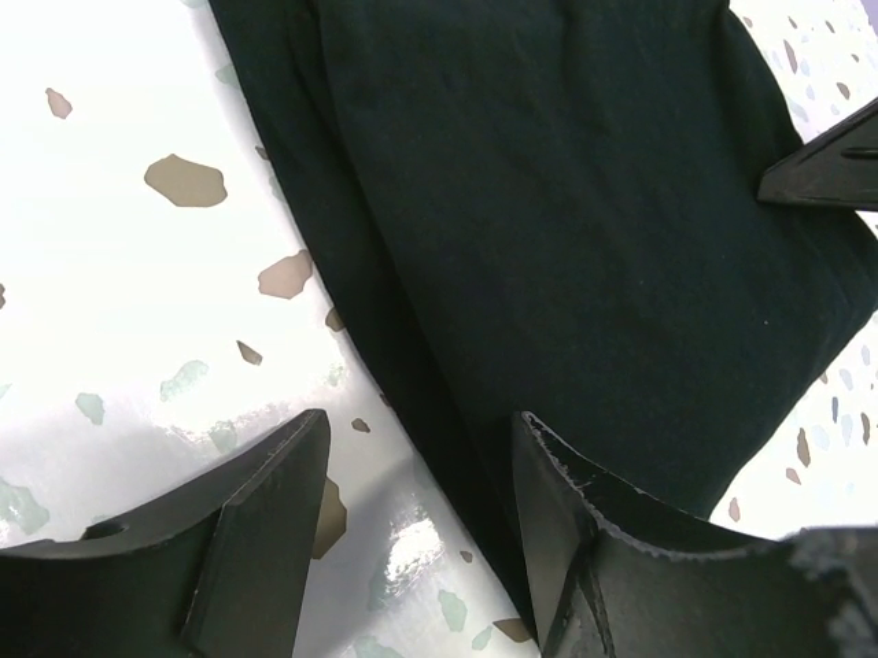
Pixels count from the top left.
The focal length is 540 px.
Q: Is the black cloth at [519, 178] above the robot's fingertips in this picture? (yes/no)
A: Yes.
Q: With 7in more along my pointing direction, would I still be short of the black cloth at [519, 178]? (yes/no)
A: No.
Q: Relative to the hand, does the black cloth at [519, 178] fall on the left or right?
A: For the black cloth at [519, 178], it's right.
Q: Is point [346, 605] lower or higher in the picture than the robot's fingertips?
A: In the picture, point [346, 605] appears lower than the robot's fingertips.
